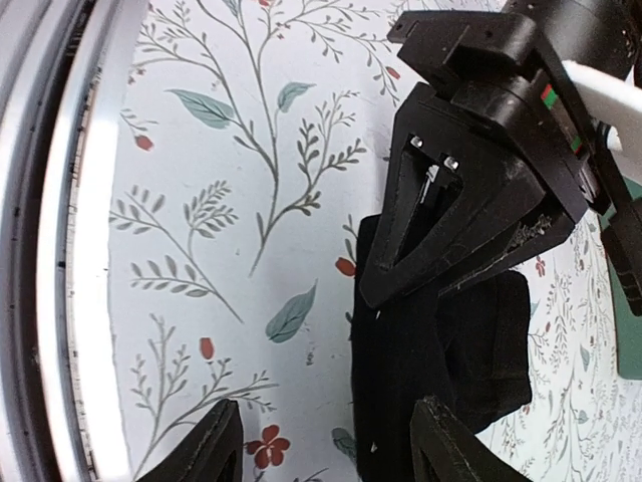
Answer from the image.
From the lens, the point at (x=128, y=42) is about 13 centimeters away.
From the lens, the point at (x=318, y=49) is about 18 centimeters away.
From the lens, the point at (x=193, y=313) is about 12 centimeters away.
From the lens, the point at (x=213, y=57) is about 15 centimeters away.
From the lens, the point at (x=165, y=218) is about 12 centimeters away.
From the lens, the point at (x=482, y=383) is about 16 centimeters away.
